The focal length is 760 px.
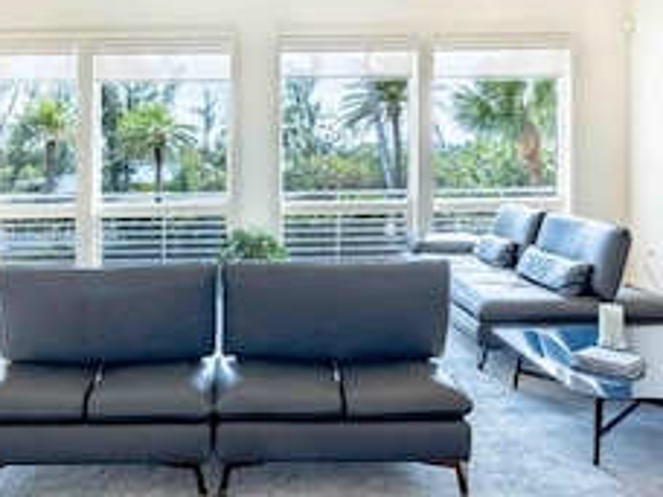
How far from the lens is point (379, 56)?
24.0 ft

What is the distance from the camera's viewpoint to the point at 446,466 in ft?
10.6

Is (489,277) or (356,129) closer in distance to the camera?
(489,277)

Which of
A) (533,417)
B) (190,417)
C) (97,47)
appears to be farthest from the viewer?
(97,47)

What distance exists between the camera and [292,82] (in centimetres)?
727

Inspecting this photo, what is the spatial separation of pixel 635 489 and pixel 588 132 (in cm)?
505

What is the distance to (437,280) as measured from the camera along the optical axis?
11.0 feet

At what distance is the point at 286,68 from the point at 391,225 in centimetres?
185

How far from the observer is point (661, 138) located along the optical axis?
23.9 ft

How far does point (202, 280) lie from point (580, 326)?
2426 mm

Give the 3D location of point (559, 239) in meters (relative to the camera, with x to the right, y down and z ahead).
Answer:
(1.54, -0.10, 5.54)

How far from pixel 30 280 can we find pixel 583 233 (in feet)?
11.9

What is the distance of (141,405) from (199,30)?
491 cm

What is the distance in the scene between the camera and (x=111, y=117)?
279 inches

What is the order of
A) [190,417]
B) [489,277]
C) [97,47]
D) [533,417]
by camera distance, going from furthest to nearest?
[97,47] > [489,277] > [533,417] > [190,417]

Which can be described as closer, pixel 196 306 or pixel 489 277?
pixel 196 306

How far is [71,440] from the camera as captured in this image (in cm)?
293

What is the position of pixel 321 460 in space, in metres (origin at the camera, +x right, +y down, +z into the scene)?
(-0.07, 0.80, 3.07)

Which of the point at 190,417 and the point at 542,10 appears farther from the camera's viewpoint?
the point at 542,10

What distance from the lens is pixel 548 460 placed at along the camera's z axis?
3.51 m

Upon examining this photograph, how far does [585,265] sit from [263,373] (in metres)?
2.57

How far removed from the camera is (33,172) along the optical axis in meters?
7.04

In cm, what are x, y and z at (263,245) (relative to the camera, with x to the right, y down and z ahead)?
(-49, -4, 512)
